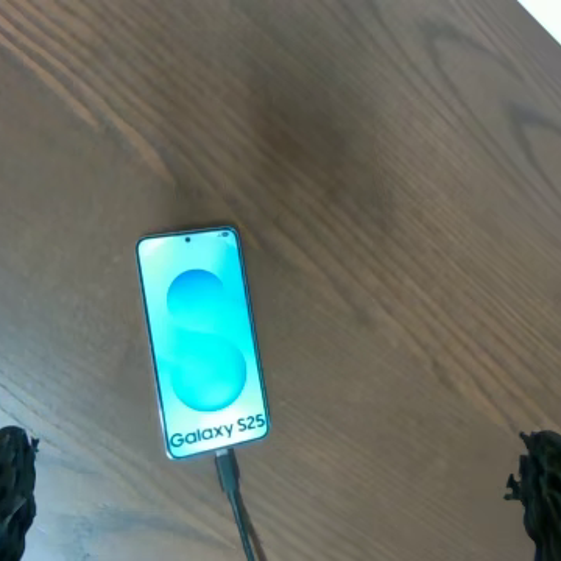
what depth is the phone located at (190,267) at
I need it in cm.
I'd say 33.7 cm.
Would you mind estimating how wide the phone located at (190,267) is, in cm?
I'd say 6.9 cm.
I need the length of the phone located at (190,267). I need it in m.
It comes to about 0.144 m.
